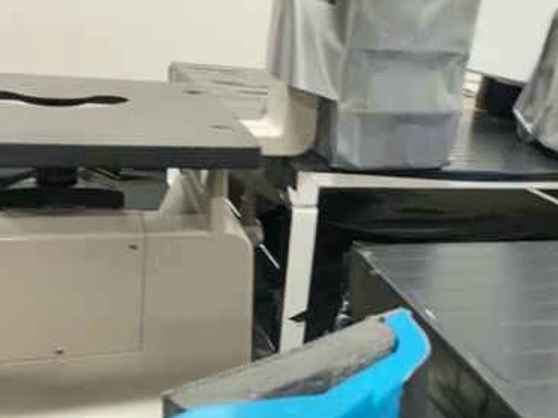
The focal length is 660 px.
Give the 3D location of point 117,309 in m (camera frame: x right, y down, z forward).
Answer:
(-0.091, 0.058, 0.385)

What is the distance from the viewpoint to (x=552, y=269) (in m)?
0.27

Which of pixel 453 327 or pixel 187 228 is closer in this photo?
pixel 453 327

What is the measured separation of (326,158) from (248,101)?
0.860 ft

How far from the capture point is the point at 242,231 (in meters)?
0.39

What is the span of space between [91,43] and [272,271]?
0.68 meters

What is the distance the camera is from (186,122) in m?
0.38

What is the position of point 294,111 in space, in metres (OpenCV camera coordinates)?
(0.009, -0.058, 0.397)

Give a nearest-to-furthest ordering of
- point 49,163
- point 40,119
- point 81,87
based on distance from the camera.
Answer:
1. point 49,163
2. point 40,119
3. point 81,87

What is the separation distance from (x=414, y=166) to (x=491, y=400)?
24.1cm

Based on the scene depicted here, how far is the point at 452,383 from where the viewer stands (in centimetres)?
20.7

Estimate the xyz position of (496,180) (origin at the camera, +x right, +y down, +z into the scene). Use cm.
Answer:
(14.7, -2.0, 44.2)

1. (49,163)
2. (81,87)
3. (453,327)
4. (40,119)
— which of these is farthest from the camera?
(81,87)

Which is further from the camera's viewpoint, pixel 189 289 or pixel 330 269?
pixel 330 269

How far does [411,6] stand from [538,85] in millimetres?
199

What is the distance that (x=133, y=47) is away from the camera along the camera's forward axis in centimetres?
101.7

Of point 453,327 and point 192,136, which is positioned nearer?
point 453,327

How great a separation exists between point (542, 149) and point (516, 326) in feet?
1.09

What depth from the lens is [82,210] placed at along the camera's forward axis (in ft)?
1.29

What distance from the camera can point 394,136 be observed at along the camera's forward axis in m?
0.40

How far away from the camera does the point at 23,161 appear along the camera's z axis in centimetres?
31.3

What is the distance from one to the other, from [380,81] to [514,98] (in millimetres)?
287

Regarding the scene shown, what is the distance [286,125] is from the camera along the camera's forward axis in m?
0.40
